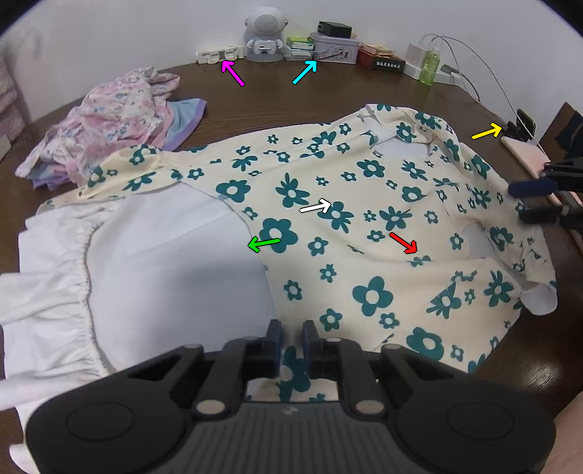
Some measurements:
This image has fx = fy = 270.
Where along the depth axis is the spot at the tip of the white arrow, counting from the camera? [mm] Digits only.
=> 224
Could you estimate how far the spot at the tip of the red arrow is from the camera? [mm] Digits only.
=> 204
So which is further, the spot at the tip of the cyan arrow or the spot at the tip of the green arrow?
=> spot at the tip of the cyan arrow
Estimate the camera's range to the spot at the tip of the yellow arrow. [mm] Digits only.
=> 419
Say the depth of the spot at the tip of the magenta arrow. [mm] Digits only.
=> 452
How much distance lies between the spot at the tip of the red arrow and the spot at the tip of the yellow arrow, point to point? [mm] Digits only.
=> 519
